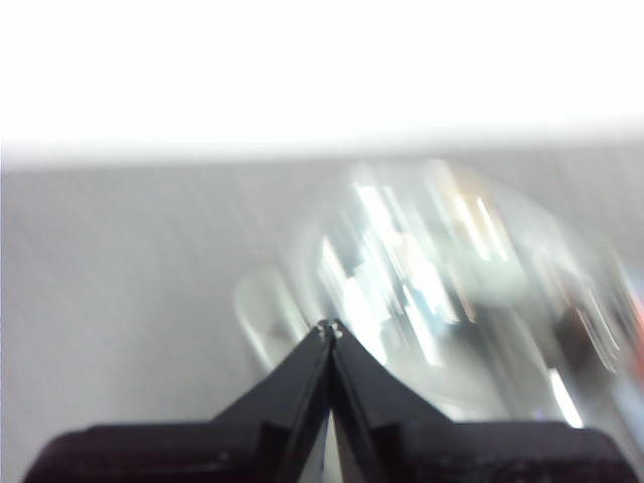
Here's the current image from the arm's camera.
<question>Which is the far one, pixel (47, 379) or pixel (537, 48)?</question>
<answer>Pixel (537, 48)</answer>
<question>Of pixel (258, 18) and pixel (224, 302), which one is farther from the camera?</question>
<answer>Pixel (258, 18)</answer>
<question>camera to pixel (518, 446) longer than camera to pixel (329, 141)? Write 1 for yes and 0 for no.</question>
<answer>0</answer>
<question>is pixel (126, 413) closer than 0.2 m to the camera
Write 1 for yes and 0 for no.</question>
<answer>0</answer>
